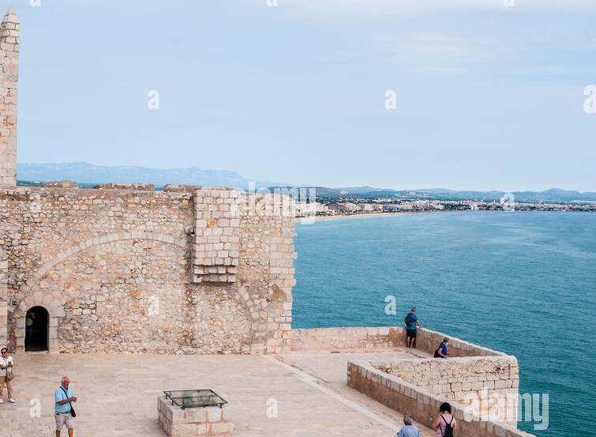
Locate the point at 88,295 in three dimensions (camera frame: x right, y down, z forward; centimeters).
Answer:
(-580, 212, 2129)

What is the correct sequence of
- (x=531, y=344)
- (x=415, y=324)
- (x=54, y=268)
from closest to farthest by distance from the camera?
(x=54, y=268) → (x=415, y=324) → (x=531, y=344)

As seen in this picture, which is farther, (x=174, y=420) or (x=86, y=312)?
(x=86, y=312)

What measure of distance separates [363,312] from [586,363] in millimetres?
22049

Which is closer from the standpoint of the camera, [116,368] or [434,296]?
[116,368]

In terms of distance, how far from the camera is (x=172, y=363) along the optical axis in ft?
69.4

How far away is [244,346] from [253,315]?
3.12ft

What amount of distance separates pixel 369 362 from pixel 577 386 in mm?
24297

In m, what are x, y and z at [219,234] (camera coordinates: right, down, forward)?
(-2.23, 0.45, 22.05)

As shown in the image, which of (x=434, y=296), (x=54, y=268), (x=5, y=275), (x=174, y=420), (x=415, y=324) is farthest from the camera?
(x=434, y=296)

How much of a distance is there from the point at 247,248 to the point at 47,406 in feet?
26.7

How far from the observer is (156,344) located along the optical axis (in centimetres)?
2202

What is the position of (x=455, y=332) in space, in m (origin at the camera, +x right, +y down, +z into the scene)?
(11.17, 8.11, 55.46)

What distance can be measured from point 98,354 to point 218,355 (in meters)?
3.43

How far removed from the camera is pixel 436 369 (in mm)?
20491

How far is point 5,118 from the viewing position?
2424 centimetres

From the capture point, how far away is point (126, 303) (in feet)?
71.2

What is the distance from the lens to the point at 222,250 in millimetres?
22066

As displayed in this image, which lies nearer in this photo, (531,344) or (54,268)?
(54,268)

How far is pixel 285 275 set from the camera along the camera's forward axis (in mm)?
23023

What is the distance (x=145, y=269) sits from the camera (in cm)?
2184

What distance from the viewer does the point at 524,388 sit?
39.8 meters

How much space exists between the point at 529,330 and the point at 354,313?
14481mm
